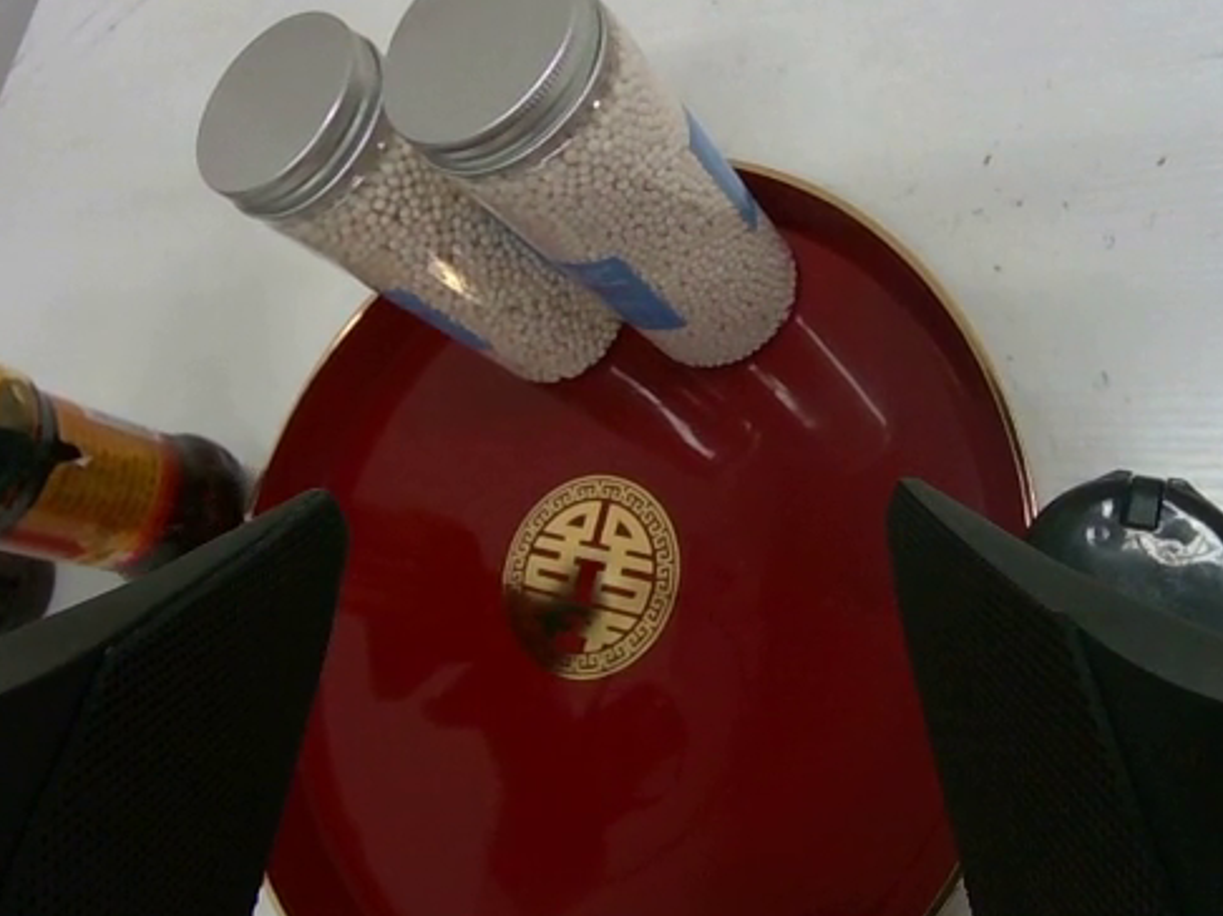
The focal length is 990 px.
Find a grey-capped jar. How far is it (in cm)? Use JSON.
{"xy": [298, 144], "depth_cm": 25.2}
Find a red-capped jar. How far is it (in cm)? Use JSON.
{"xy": [124, 497], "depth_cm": 35.7}
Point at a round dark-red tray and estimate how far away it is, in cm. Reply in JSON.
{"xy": [723, 804], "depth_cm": 29.7}
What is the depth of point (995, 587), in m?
0.102
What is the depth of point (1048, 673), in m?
0.089
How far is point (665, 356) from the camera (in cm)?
36.0
